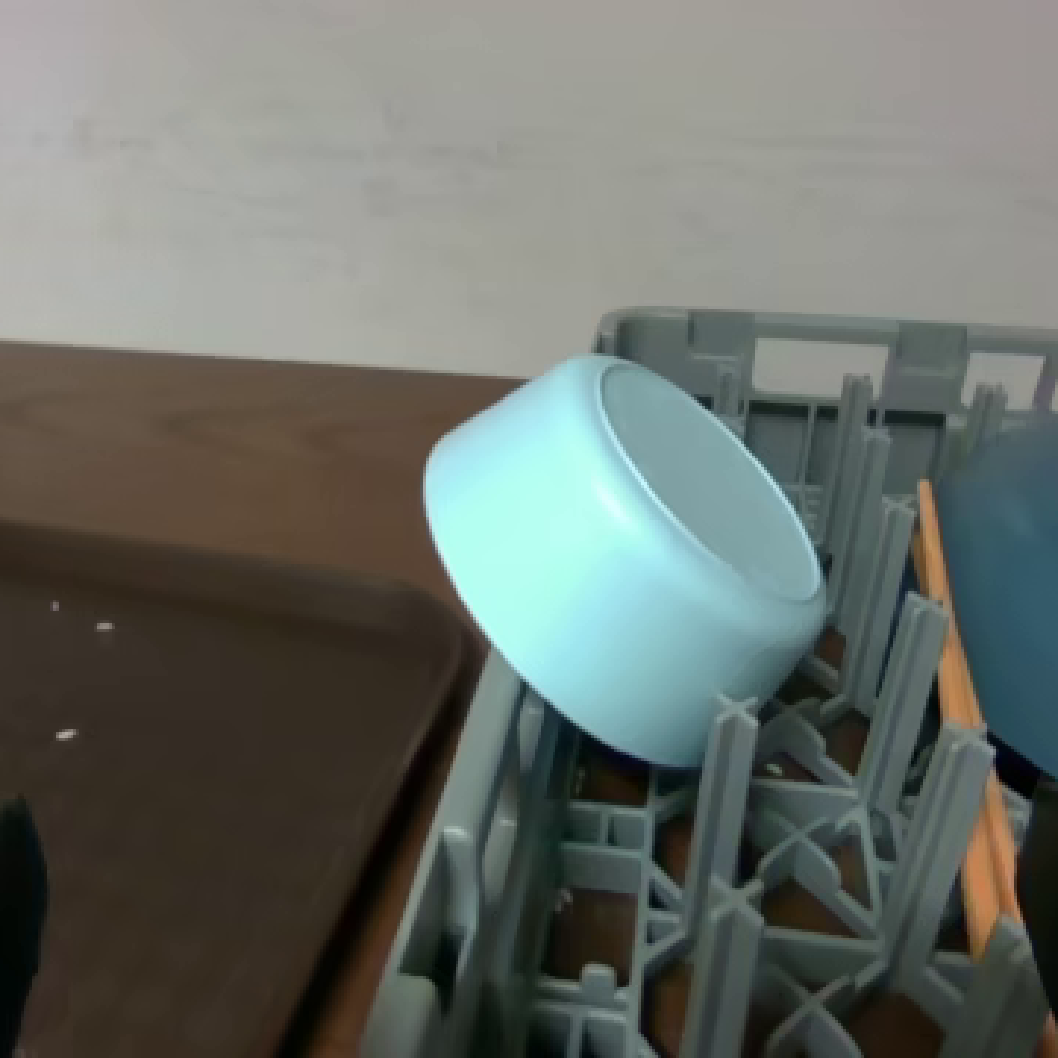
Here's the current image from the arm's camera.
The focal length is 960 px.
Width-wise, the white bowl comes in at 10.3 cm.
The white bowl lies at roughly 21.8 cm from the camera.
